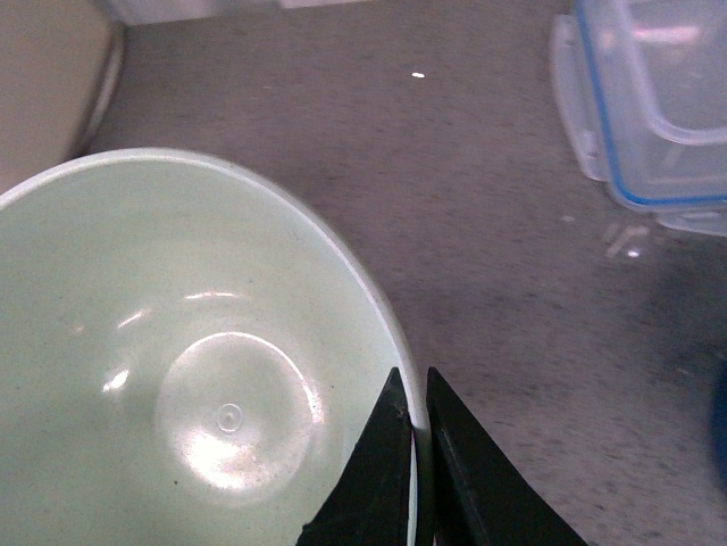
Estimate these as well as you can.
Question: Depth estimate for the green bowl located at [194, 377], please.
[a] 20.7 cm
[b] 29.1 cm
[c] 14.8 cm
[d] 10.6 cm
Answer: c

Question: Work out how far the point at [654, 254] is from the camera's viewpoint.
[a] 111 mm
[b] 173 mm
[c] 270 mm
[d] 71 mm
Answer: c

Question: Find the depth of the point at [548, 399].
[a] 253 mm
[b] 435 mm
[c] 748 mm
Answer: a

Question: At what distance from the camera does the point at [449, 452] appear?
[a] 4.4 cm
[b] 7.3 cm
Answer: b

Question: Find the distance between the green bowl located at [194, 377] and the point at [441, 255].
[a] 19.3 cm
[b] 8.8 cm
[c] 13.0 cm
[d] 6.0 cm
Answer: a

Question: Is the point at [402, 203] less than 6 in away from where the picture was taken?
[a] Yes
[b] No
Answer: b

